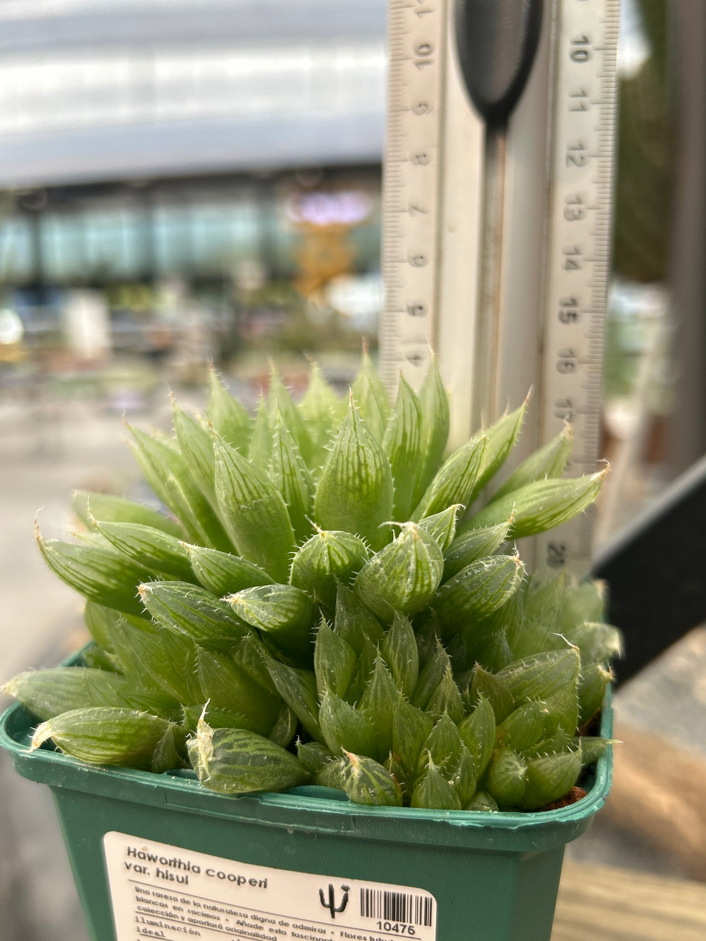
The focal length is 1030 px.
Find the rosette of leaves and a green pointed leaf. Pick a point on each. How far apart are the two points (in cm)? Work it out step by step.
Rosette of leaves: at (334, 607), depth ~ 17.6 cm
Green pointed leaf: at (356, 483), depth ~ 17.1 cm
Difference across the image ~ 2.2 cm
Depth difference = 17.6 - 17.1 = 0.5 cm
Distance = sqrt(difference across the image**2 + depth difference**2) = sqrt(2.2**2 + 0.5**2) = 2.3 cm
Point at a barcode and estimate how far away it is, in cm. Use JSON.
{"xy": [396, 906], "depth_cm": 16.3}
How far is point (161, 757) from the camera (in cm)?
16.9
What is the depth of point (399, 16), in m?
0.23
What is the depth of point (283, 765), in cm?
16.3
